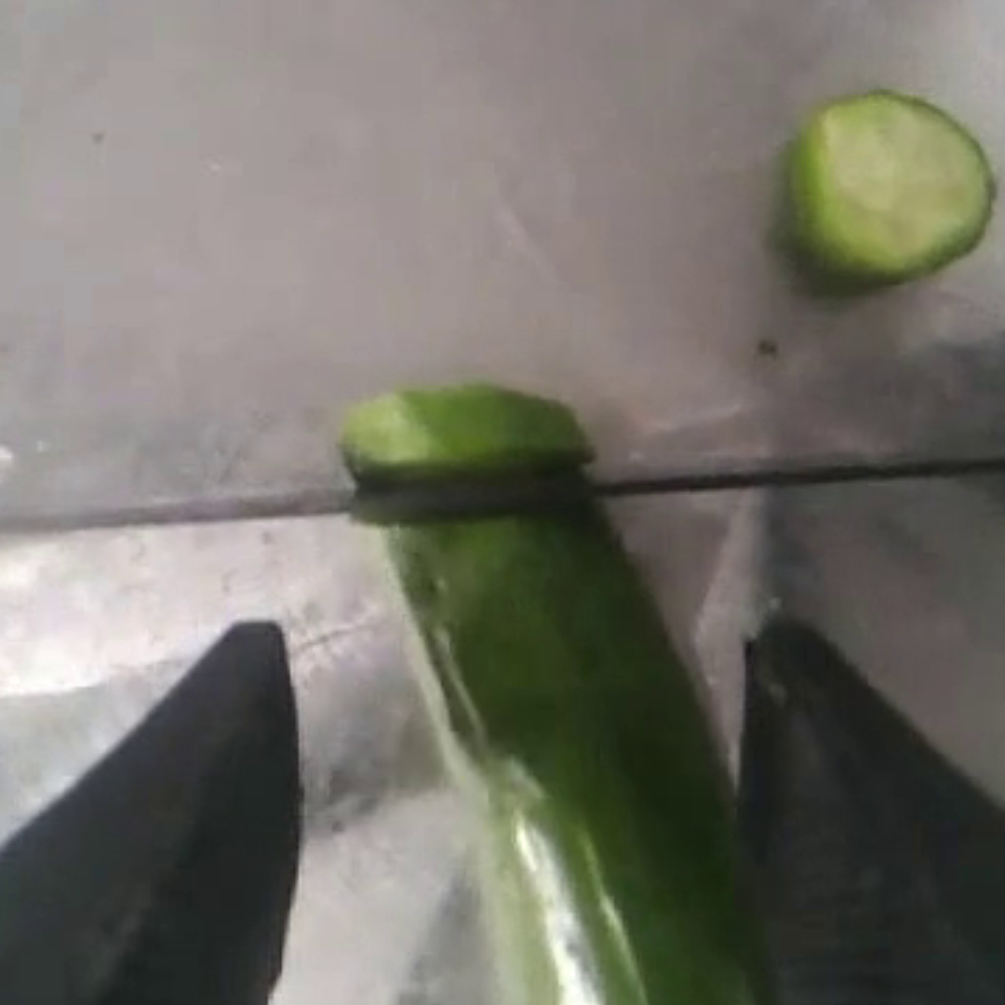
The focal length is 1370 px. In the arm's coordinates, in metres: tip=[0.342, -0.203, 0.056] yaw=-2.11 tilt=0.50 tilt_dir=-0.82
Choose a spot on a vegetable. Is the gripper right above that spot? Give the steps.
Vegetable: pixel (582, 866)
Spot straight below the gripper: (525, 722)
Offset right in the picture: about 0.004 m
Offset up in the picture: about -0.012 m
Picture right, in the arm's axes = (cos(yaw), sin(yaw)) = (cos(-2.11), sin(-2.11)) = (-0.513, -0.858)
Picture up, in the arm's axes = (-sin(yaw), cos(yaw)) = (0.858, -0.513)
Move = offset right * picture right + offset up * picture up = 0.004 * (-0.513, -0.858) + (-0.012) * (0.858, -0.513) = (-0.012, 0.003) m
Target = tip + move = (0.342, -0.203) + (-0.012, 0.003) = (0.330, -0.200) m
Distance to move = sqrt((-0.012)^2 + 0.003^2) = 0.012 m
Lined up (within 0.02 m)? 0.012 < 0.02, so yes
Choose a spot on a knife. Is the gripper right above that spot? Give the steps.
Knife: pixel (875, 470)
Spot straight below the gripper: (525, 722)
Offset right in the picture: about 0.045 m
Offset up in the picture: about 0.022 m
Picture right, in the arm's axes = (cos(yaw), sin(yaw)) = (cos(-2.11), sin(-2.11)) = (-0.513, -0.858)
Picture up, in the arm's axes = (-sin(yaw), cos(yaw)) = (0.858, -0.513)
Move = offset right * picture right + offset up * picture up = 0.045 * (-0.513, -0.858) + 0.022 * (0.858, -0.513) = (-0.004, -0.050) m
Target = tip + move = (0.342, -0.203) + (-0.004, -0.050) = (0.338, -0.253) m
Distance to move = sqrt((-0.004)^2 + (-0.050)^2) = 0.050 m
Lined up (within 0.02 m)? 0.050 >= 0.02, so no
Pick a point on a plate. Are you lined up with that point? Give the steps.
Plate: pixel (40, 85)
Spot straight below the gripper: (525, 722)
Offset right in the picture: about -0.049 m
Offset up in the picture: about 0.064 m
Picture right, in the arm's axes = (cos(yaw), sin(yaw)) = (cos(-2.11), sin(-2.11)) = (-0.513, -0.858)
Picture up, in the arm's axes = (-sin(yaw), cos(yaw)) = (0.858, -0.513)
Move = offset right * picture right + offset up * picture up = -0.049 * (-0.513, -0.858) + 0.064 * (0.858, -0.513) = (0.080, 0.009) m
Target = tip + move = (0.342, -0.203) + (0.080, 0.009) = (0.422, -0.194) m
Distance to move = sqrt(0.080^2 + 0.009^2) = 0.081 m
Lined up (within 0.02 m)? 0.081 >= 0.02, so no
